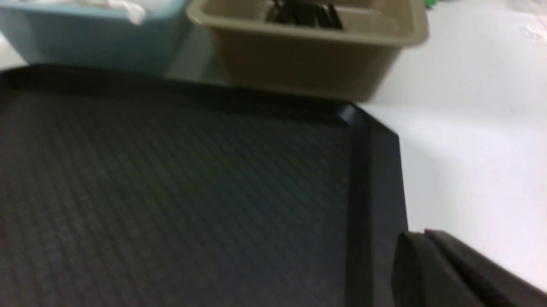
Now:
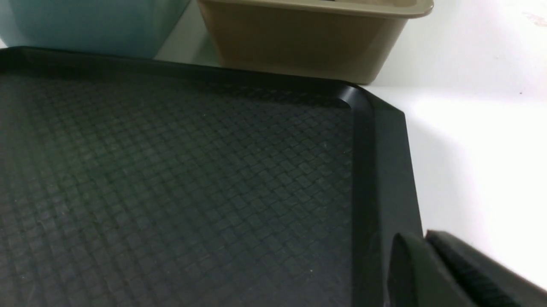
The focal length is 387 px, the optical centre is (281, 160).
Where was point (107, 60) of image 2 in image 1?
[119, 78]
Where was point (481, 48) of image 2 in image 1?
[476, 67]
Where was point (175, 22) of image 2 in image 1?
[183, 40]
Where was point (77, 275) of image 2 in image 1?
[93, 284]
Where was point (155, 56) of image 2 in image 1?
[164, 73]
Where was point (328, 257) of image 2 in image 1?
[324, 270]
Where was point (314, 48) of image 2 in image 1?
[315, 69]
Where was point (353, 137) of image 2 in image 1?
[350, 155]
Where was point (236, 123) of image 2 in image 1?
[241, 140]
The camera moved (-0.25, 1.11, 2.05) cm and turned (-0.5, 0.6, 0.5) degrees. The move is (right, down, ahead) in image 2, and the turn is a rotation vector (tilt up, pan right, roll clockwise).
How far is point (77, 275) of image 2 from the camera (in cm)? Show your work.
Same point in image 1: (93, 284)
Lens distortion: small
Corrected for the turn = (93, 284) rotated by (0.5, -0.6, -0.5) degrees = (90, 283)
Shift in x = 90 - 77 = 13 px
Pixels from centre = 90 - 281 = -191 px
Depth = (focal length * move right - pixels from centre * move ahead) / shift = (387 * (-0.25) - (-191) * 2.05) / 13 = (-96.75 - (-391.55)) / 13 = 294.8 / 13 = 22.7 cm
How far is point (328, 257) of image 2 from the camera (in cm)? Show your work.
Same point in image 1: (324, 270)
Lens distortion: small
Corrected for the turn = (324, 270) rotated by (0.5, -0.6, -0.5) degrees = (321, 266)
Shift in y = 266 - 257 = 9 px, too small to triangulate
Depth ≈ 24.4 cm
